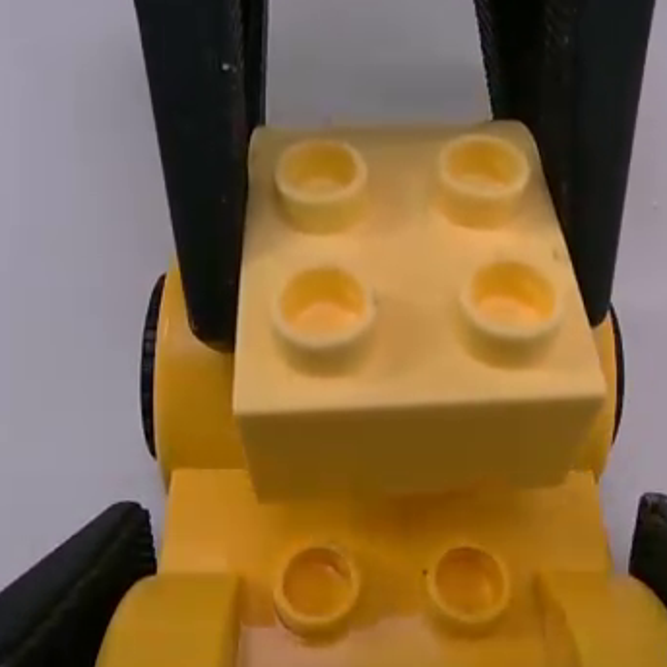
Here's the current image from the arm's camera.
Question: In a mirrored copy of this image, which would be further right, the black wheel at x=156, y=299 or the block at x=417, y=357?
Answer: The black wheel

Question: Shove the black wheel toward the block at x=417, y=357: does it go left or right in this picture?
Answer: Right

